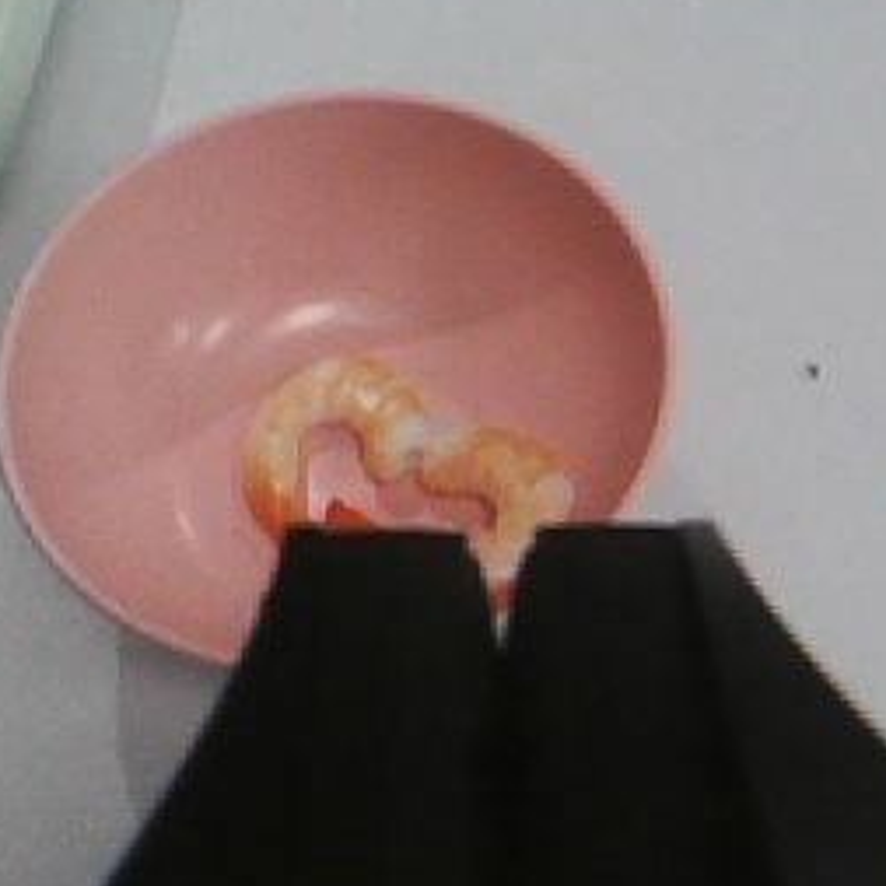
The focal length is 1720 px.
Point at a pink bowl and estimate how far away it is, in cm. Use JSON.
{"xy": [397, 229], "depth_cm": 39.4}
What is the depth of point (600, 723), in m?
0.09
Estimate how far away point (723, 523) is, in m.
0.38
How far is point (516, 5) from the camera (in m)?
0.47
